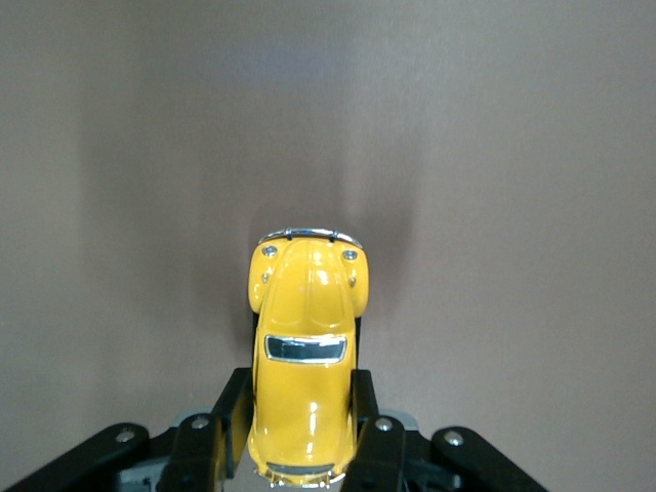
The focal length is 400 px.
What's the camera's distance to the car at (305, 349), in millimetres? 142
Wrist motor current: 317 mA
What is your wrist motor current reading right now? 317 mA
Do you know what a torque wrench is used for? It is used to tighten a bolt or nut to a specific torque.
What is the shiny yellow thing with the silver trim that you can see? It is a toy car with a rounded, beetle-like shape.
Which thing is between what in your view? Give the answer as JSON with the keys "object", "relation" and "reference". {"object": "yellow toy car", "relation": "between", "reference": "black gripper fingers"}
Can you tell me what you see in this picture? A yellow toy car is held between the black fingers of my gripper, above a plain grey surface.
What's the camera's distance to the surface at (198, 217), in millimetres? 162
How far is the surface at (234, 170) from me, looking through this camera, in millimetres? 160
